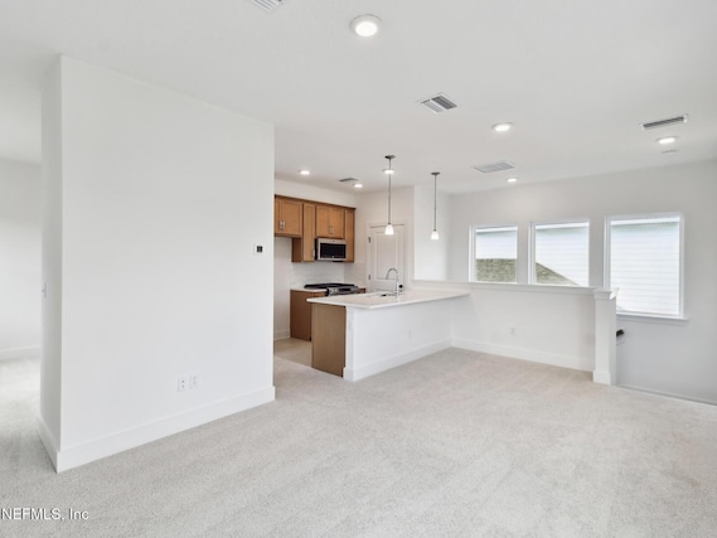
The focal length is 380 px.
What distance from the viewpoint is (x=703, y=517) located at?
2.08 meters

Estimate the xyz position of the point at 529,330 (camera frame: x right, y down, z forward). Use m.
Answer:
(2.37, 0.85, 5.33)

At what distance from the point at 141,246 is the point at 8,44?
141 cm

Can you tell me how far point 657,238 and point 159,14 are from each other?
6252 millimetres

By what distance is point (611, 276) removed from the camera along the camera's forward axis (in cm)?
571

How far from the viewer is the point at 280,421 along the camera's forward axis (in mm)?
3208

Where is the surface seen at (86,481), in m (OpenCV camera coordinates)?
(-1.66, 1.30, 2.32)

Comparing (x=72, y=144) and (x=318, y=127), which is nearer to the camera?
(x=72, y=144)

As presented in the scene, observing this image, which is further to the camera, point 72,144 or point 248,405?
point 248,405

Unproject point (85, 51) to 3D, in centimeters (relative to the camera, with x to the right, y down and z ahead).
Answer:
(-172, -137, 239)

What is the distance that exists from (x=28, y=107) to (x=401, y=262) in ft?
17.0

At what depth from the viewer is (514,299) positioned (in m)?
5.48

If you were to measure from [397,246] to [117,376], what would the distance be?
4896 mm

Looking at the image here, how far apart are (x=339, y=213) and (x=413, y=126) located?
11.6 feet

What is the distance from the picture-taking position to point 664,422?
3285 millimetres

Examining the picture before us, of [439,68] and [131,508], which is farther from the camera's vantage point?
[439,68]

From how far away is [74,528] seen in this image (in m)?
1.93

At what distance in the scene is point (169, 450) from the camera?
107 inches

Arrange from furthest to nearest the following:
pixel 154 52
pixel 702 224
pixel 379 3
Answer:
pixel 702 224 → pixel 154 52 → pixel 379 3

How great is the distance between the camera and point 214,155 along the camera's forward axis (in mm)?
3226

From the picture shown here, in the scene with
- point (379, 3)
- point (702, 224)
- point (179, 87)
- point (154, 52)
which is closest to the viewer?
point (379, 3)

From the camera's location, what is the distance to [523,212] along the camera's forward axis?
656cm

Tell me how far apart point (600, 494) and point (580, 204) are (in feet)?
15.8
